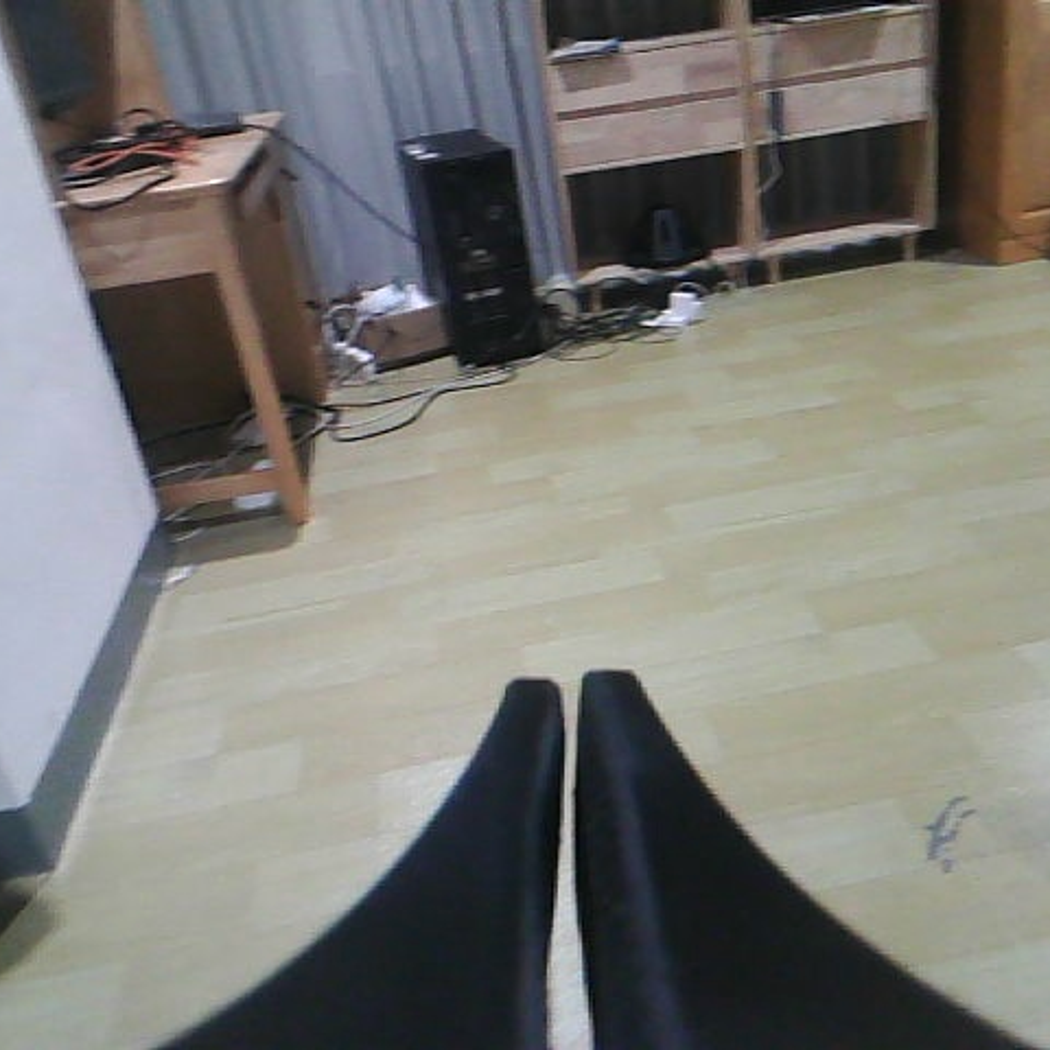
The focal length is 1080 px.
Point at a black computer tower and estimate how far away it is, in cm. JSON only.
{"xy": [469, 243], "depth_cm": 294.8}
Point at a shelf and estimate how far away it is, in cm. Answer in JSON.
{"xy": [738, 121], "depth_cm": 321.9}
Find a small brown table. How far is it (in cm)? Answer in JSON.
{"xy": [191, 184], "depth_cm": 203.5}
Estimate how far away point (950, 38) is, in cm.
334.5
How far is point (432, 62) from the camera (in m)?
3.420
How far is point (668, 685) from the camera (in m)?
1.650
